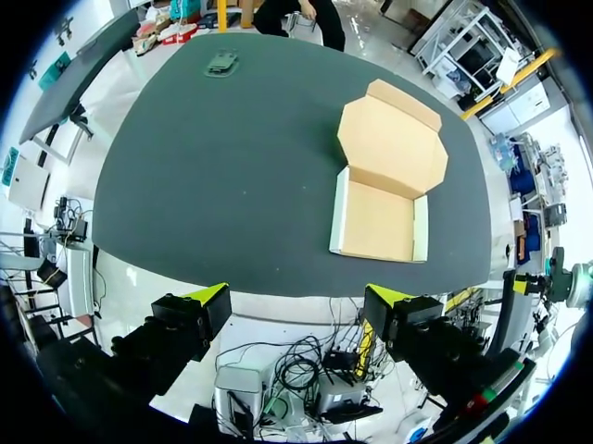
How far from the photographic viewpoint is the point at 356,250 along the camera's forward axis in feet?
1.087

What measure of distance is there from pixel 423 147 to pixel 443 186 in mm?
181

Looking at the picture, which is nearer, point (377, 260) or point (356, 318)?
point (377, 260)

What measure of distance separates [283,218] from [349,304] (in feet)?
3.097

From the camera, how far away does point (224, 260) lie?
0.289 m

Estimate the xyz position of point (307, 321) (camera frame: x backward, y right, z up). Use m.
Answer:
(-0.974, 0.050, -0.581)

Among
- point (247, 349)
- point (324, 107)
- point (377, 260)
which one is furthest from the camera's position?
point (247, 349)

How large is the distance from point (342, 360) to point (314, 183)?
3.520 ft

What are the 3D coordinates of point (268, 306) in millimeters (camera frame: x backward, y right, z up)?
(-959, -159, -481)

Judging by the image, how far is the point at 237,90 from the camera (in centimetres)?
34.8

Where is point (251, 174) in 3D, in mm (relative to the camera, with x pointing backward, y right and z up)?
(-321, -79, 72)

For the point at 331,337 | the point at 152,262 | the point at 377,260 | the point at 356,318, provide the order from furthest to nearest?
the point at 356,318
the point at 331,337
the point at 377,260
the point at 152,262

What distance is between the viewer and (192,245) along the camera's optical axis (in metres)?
0.282

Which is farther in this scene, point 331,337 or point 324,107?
point 331,337

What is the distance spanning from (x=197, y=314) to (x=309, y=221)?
0.264 meters

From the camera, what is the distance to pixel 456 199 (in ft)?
1.387

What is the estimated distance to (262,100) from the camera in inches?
13.93

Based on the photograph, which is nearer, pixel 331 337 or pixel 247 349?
pixel 247 349

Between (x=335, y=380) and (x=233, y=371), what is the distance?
55.2cm

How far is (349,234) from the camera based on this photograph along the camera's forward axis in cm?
33.4

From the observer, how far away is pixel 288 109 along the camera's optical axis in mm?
361

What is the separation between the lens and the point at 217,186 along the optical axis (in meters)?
0.306

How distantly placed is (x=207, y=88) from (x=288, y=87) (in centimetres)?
18.7
